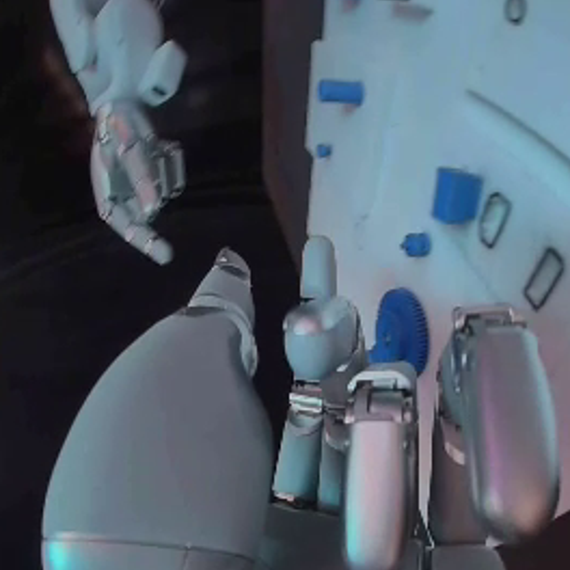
- Compute the depth of the disc located at (400,331) in camera coordinates. In meters, please.
- 0.221 m.
- Report the depth difference of point (208,225) with respect to point (411,279). In meters, please.
- 0.753 m.
- How much further from the lens than point (458,152) is point (70,340)? In meters, please.
- 0.578 m.
- From where the camera is, is point (441,307) the more distant one compared to point (359,197)? Return a boolean.
- False
